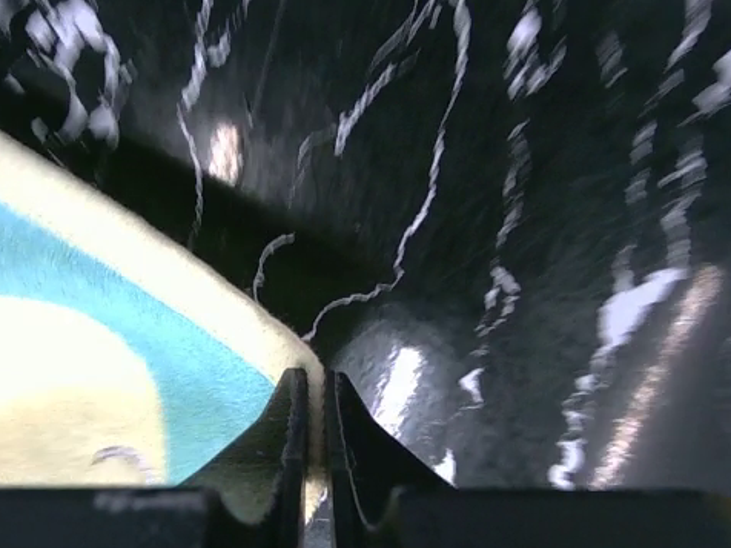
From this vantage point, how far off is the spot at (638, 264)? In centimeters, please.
18.1
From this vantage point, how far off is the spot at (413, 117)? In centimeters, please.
17.9
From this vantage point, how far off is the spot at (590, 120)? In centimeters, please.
17.3
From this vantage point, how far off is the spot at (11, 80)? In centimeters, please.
19.3
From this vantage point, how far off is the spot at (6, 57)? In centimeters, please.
19.1
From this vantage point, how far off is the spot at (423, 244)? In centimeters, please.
18.8
